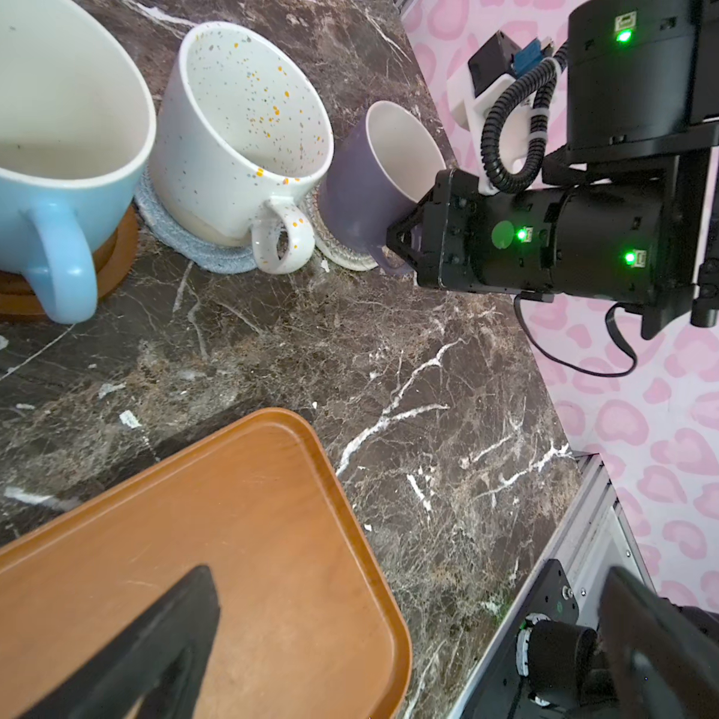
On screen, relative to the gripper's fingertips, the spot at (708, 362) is higher.
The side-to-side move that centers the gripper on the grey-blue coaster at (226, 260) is 12.5 centimetres left.
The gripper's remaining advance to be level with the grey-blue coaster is 22.9 centimetres.
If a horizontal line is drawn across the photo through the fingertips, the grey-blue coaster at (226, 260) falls above it.
